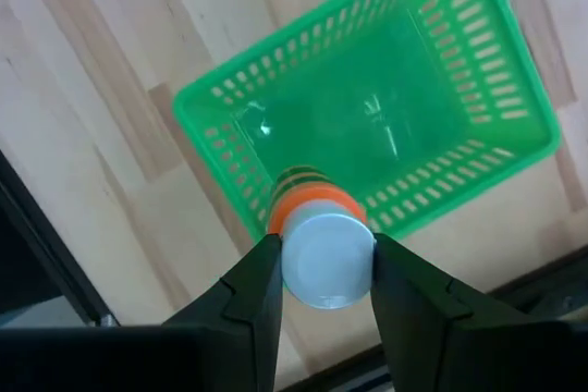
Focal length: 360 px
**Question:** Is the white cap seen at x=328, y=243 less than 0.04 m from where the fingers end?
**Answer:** Yes

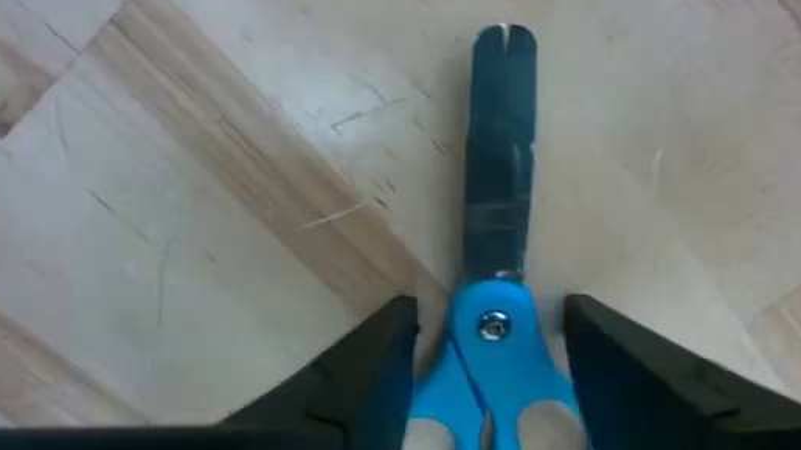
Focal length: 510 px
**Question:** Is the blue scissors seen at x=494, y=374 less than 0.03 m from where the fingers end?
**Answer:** Yes

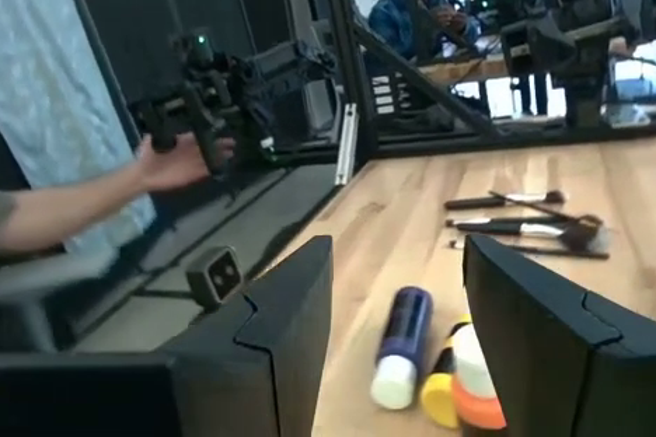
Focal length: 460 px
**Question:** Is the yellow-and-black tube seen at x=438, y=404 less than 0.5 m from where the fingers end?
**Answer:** Yes

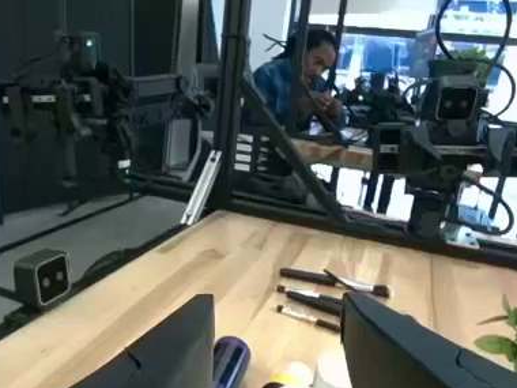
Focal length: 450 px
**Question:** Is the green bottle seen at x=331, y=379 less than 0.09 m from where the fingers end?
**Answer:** No

